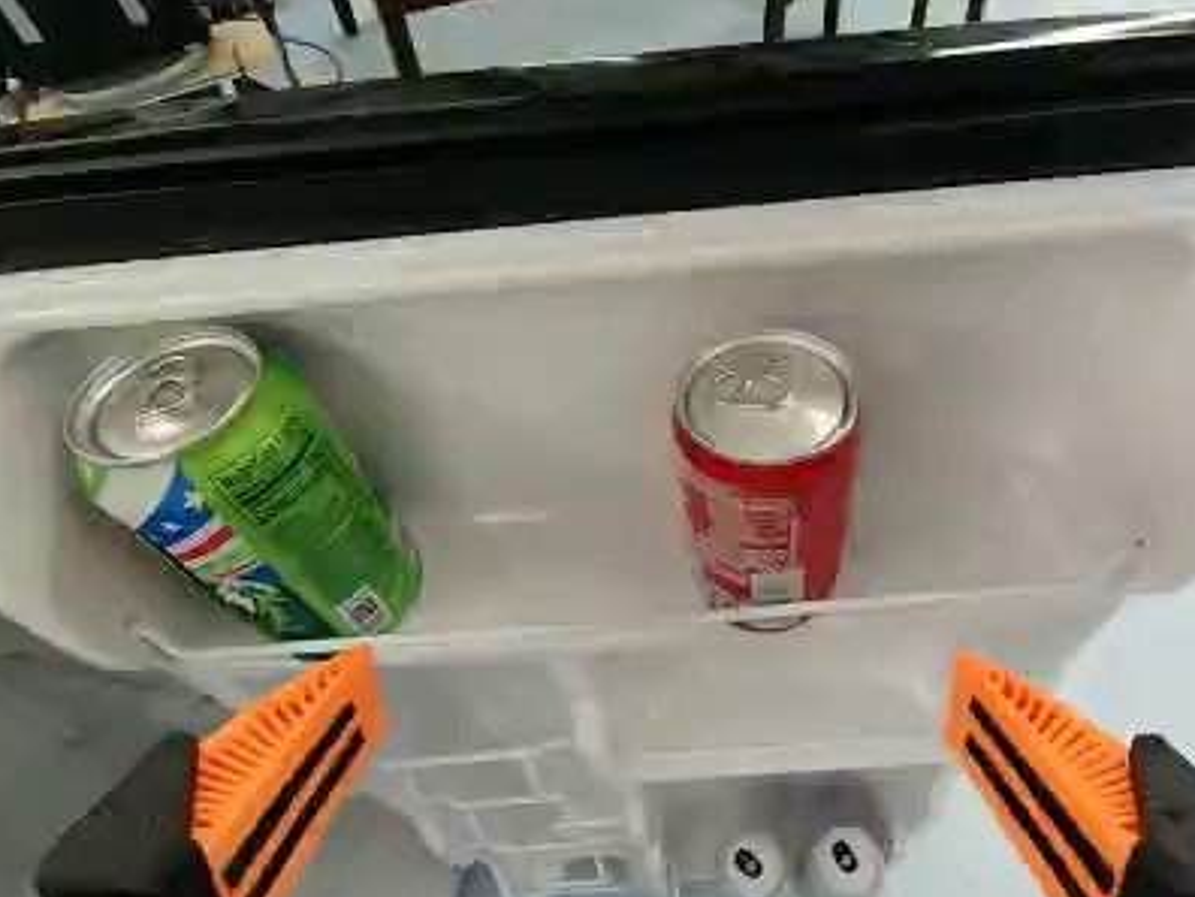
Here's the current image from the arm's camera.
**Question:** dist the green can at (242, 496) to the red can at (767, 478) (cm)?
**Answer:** I get 14.6cm.

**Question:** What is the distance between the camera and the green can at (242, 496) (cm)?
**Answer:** 20.1cm, roughly.

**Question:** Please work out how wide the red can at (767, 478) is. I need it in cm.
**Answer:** Somewhere near 5.0cm.

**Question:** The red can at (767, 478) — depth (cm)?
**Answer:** Its depth is about 19.9cm.

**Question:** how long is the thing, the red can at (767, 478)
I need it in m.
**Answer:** 0.089m end to end.

